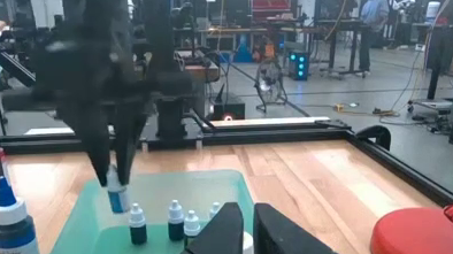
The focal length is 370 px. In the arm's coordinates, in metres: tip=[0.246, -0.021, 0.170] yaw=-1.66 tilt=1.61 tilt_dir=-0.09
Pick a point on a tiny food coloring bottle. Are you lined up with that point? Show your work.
Tiny food coloring bottle: pixel (116, 198)
Where the gripper would land if lowered straight down: below the image
Error right in the image ≈ -0.104 m
Error up in the image ≈ 0.242 m
Image right, in the arm's axes = (cos(yaw), sin(yaw)) = (cos(-1.66), sin(-1.66)) = (-0.089, -0.996)
Image up, in the arm's axes = (-sin(yaw), cos(yaw)) = (0.996, -0.089)
Move = error right * image right + error up * image up = -0.104 * (-0.089, -0.996) + 0.242 * (0.996, -0.089) = (0.250, 0.082) m
Target = tip + move = (0.246, -0.021) + (0.250, 0.082) = (0.496, 0.061) m
Length of the move = sqrt(0.250^2 + 0.082^2) = 0.263 m
Lined up (within 0.02 m)? 0.263 >= 0.02, so no
